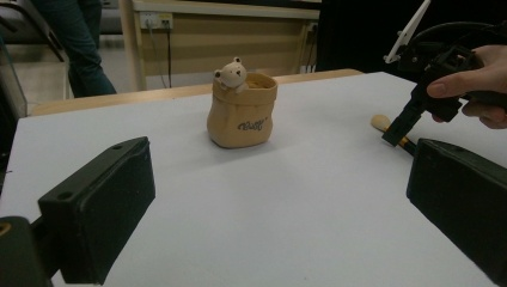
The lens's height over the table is 17.6 cm.
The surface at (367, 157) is 0.0 cm above the table.
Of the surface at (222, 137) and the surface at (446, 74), the surface at (222, 137) is lower.
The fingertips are 11.8 cm off the table.
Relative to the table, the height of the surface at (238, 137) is 2.0 cm.
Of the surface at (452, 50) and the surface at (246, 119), the surface at (246, 119) is lower.
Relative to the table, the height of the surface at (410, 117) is 5.3 cm.
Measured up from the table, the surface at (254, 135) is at 2.0 cm.
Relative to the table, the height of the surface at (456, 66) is 12.1 cm.
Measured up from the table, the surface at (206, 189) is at 0.0 cm.
